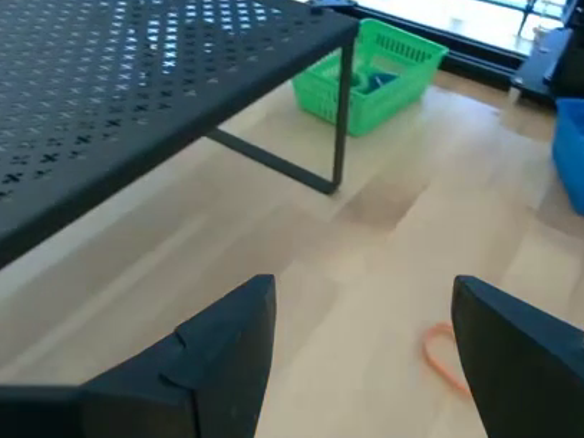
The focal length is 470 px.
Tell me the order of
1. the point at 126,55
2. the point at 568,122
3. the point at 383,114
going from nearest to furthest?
the point at 126,55, the point at 568,122, the point at 383,114

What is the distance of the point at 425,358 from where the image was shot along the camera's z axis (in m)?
0.300

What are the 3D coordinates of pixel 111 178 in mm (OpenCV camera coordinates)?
(-73, -16, 194)

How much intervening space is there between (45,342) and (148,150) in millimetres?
179

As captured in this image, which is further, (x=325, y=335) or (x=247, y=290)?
(x=325, y=335)

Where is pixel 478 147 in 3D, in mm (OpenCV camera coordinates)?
(192, -74, 466)

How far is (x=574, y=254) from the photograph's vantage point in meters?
0.363

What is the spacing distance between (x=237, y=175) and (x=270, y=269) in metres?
0.113

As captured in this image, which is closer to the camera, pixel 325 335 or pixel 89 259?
pixel 325 335

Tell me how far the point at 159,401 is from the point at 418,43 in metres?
0.536

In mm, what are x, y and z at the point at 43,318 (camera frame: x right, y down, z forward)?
(-166, 66, 321)

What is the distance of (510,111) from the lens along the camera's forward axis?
1.688 feet

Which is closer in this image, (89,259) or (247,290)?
(247,290)

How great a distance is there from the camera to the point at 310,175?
425mm

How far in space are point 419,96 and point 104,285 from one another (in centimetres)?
38.3

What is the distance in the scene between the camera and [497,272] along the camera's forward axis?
1.151 feet

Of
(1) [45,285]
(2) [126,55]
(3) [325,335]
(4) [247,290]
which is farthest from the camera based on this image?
(1) [45,285]

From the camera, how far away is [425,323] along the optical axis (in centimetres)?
31.8

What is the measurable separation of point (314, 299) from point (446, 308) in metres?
0.095

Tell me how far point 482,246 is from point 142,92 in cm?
27.9

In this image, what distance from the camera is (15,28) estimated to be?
0.288 metres

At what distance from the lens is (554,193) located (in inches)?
16.38

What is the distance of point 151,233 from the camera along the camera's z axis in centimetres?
37.7
